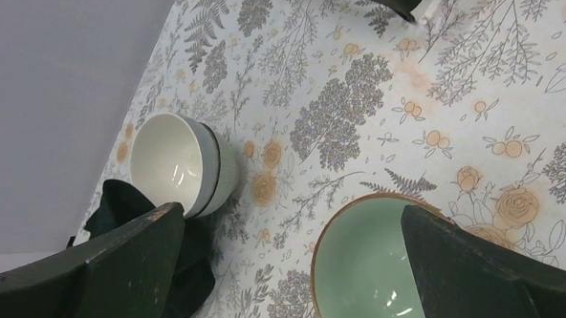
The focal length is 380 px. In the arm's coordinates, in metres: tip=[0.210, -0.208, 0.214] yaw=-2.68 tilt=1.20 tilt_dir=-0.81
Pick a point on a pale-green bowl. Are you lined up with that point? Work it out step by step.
Pale-green bowl: at (367, 305)
Spot straight below the gripper: (438, 233)
Offset right in the image ≈ -0.040 m
Offset up in the image ≈ -0.053 m
Image right, in the arm's axes = (cos(yaw), sin(yaw)) = (cos(-2.68), sin(-2.68)) = (-0.895, -0.445)
Image up, in the arm's axes = (-sin(yaw), cos(yaw)) = (0.445, -0.895)
Move = offset right × image right + offset up × image up = -0.040 × (-0.895, -0.445) + (-0.053) × (0.445, -0.895) = (0.012, 0.065) m
Goal = tip + move = (0.210, -0.208) + (0.012, 0.065) = (0.222, -0.143) m
Length of the move = √(0.012² + 0.065²) = 0.066 m
Lined up (within 0.02 m)? 0.066 ≥ 0.02, so no
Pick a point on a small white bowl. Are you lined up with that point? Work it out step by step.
Small white bowl: at (183, 161)
Spot straight below the gripper: (438, 233)
Offset right in the image ≈ -0.279 m
Offset up in the image ≈ 0.088 m
Image right, in the arm's axes = (cos(yaw), sin(yaw)) = (cos(-2.68), sin(-2.68)) = (-0.895, -0.445)
Image up, in the arm's axes = (-sin(yaw), cos(yaw)) = (0.445, -0.895)
Move = offset right × image right + offset up × image up = -0.279 × (-0.895, -0.445) + 0.088 × (0.445, -0.895) = (0.289, 0.045) m
Goal = tip + move = (0.210, -0.208) + (0.289, 0.045) = (0.499, -0.163) m
Length of the move = √(0.289² + 0.045²) = 0.292 m
Lined up (within 0.02 m)? 0.292 ≥ 0.02, so no
